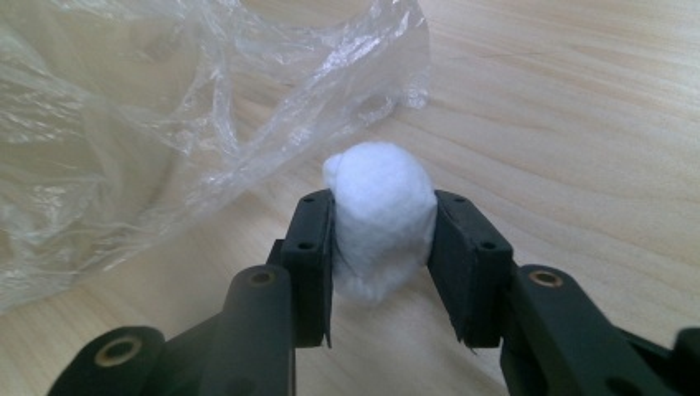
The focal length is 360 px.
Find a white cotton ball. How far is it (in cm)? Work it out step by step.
Location: (375, 177)
Endpoints: (376, 141), (389, 291)
Size in pixels = sqrt((389 - 376)**2 + (291 - 141)**2) = 151 px
True size ~ 4.3 cm
Distance = focal length * true size / size in pixels = 360 * 4.3 / 151 = 10.3 cm
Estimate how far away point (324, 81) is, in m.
0.131
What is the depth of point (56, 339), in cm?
13.7
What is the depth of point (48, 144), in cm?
9.3
